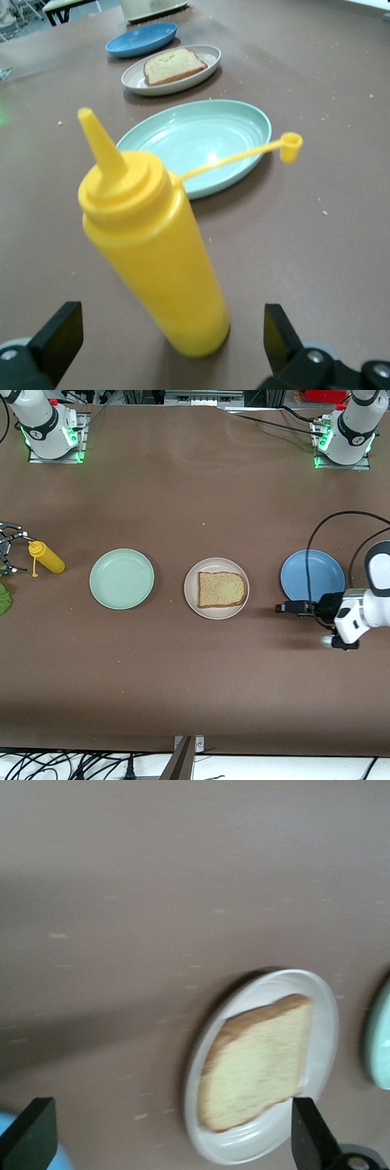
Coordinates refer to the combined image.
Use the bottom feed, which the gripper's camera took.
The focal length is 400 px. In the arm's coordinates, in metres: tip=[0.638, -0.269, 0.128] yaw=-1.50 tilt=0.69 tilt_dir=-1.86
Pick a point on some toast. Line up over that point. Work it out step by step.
Toast: pixel (258, 1063)
Going straight down, the gripper lands at: (59, 999)
Gap right in the image ≈ 0.177 m
Gap up in the image ≈ -0.116 m
Image right, in the arm's axes = (cos(yaw), sin(yaw)) = (cos(-1.50), sin(-1.50)) = (0.071, -0.997)
Image up, in the arm's axes = (-sin(yaw), cos(yaw)) = (0.997, 0.071)
Move = gap right × image right + gap up × image up = 0.177 × (0.071, -0.997) + (-0.116) × (0.997, 0.071) = (-0.103, -0.185) m
Goal = tip + move = (0.638, -0.269) + (-0.103, -0.185) = (0.535, -0.454) m
Distance to move = √((-0.103)² + (-0.185)²) = 0.212 m
Lined up to begin with (within 0.02 m)? 0.212 ≥ 0.02, so no
